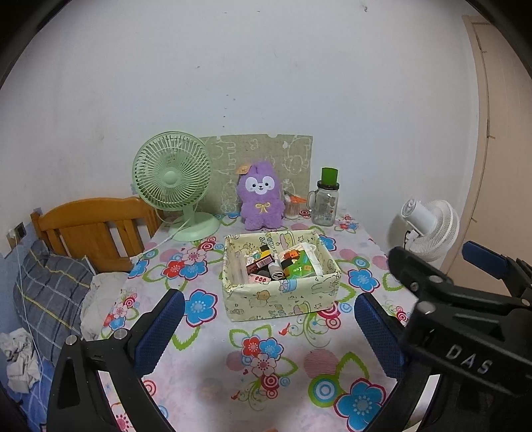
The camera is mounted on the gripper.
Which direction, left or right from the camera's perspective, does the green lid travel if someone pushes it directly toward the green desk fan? left
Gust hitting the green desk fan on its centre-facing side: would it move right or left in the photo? left
